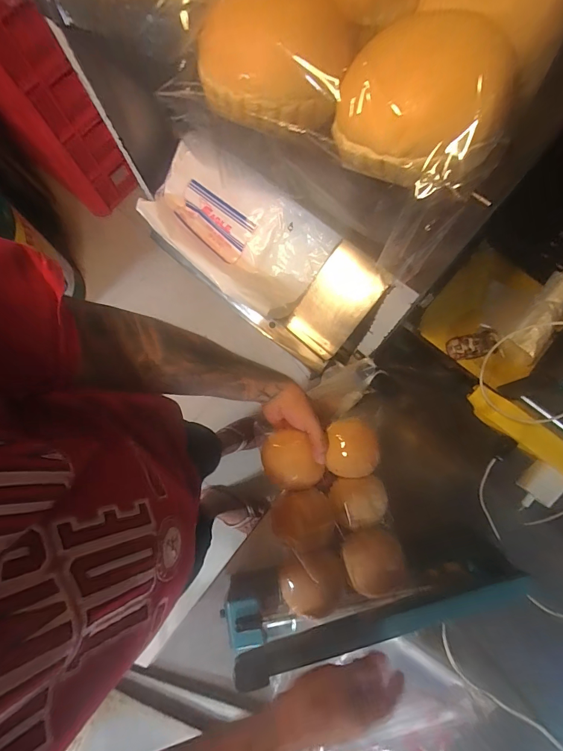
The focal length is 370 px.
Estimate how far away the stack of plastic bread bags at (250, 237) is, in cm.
66.2
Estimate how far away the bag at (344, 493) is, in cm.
54.7
